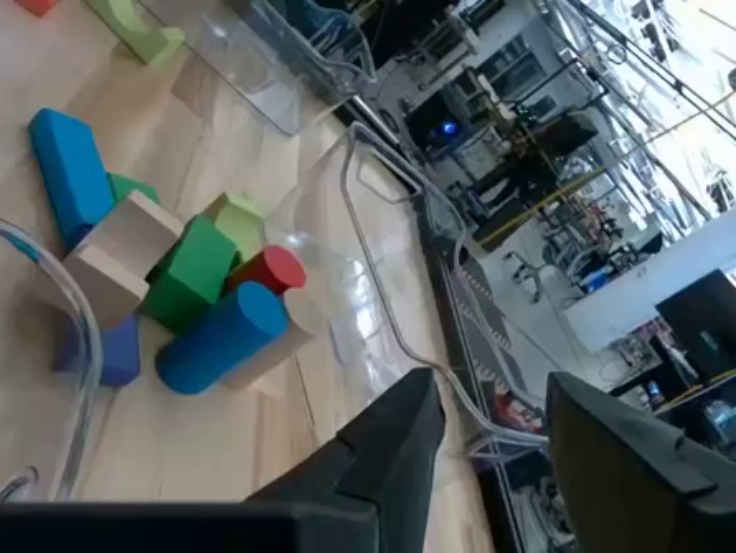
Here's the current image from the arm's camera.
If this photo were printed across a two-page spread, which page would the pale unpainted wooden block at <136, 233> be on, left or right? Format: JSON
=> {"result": "left"}
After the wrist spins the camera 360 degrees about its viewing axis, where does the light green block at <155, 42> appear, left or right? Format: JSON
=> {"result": "left"}
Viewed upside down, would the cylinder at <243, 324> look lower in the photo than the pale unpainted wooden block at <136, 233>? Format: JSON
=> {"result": "no"}
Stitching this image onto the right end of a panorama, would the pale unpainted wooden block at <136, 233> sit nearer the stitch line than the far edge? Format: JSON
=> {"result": "yes"}
